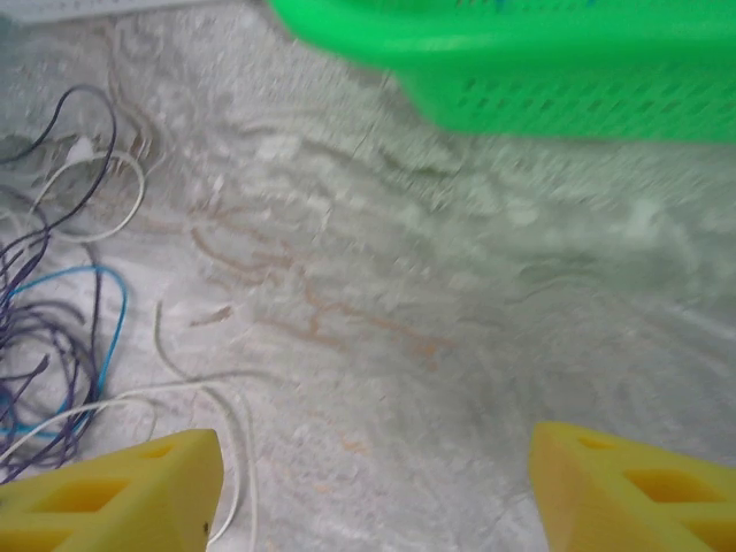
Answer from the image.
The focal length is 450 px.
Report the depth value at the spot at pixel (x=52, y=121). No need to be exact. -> 28 centimeters
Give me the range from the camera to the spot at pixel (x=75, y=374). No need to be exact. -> 22 centimeters
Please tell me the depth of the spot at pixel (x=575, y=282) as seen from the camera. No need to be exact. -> 18 centimeters
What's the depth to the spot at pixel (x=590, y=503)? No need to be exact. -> 7 centimeters
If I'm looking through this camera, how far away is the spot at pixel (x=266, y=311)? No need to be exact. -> 21 centimeters
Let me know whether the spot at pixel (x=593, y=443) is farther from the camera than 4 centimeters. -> yes
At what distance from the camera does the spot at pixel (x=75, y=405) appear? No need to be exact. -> 22 centimeters
